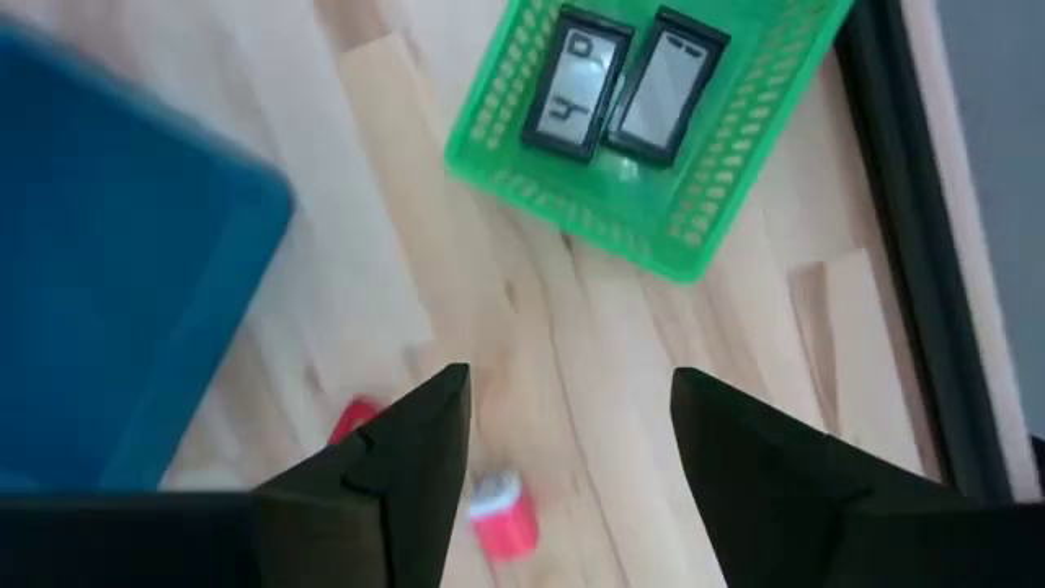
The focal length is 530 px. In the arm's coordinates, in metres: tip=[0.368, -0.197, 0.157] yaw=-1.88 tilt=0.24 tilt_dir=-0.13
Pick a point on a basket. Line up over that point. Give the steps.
Basket: pixel (650, 213)
Spot straight below the gripper: (557, 292)
Gap right in the image ≈ 0.045 m
Gap up in the image ≈ 0.041 m
Image right, in the arm's axes = (cos(yaw), sin(yaw)) = (cos(-1.88), sin(-1.88)) = (-0.304, -0.953)
Image up, in the arm's axes = (-sin(yaw), cos(yaw)) = (0.953, -0.304)
Move = gap right × image right + gap up × image up = 0.045 × (-0.304, -0.953) + 0.041 × (0.953, -0.304) = (0.025, -0.055) m
Target = tip + move = (0.368, -0.197) + (0.025, -0.055) = (0.393, -0.252) m
Distance to move = √(0.025² + (-0.055)²) = 0.060 m
Lined up before moving (within 0.02 m)? 0.060 ≥ 0.02, so no
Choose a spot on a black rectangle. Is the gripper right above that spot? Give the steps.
Black rectangle: pixel (590, 43)
Spot straight below the gripper: (557, 292)
Gap right in the image ≈ 0.013 m
Gap up in the image ≈ 0.117 m
Image right, in the arm's axes = (cos(yaw), sin(yaw)) = (cos(-1.88), sin(-1.88)) = (-0.304, -0.953)
Image up, in the arm's axes = (-sin(yaw), cos(yaw)) = (0.953, -0.304)
Move = gap right × image right + gap up × image up = 0.013 × (-0.304, -0.953) + 0.117 × (0.953, -0.304) = (0.108, -0.048) m
Target = tip + move = (0.368, -0.197) + (0.108, -0.048) = (0.476, -0.245) m
Distance to move = √(0.108² + (-0.048)²) = 0.118 m
Lined up (within 0.02 m)? 0.118 ≥ 0.02, so no
